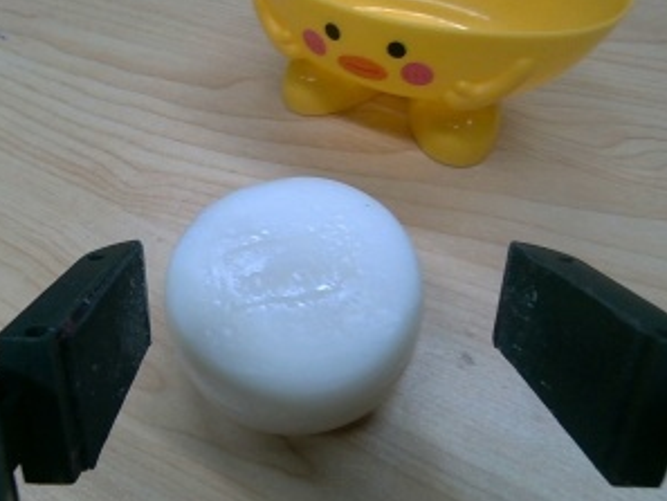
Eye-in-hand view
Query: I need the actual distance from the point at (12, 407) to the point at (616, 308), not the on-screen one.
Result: 9 cm
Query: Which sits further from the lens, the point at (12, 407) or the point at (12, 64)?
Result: the point at (12, 64)
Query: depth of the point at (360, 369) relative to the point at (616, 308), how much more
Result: 3 cm
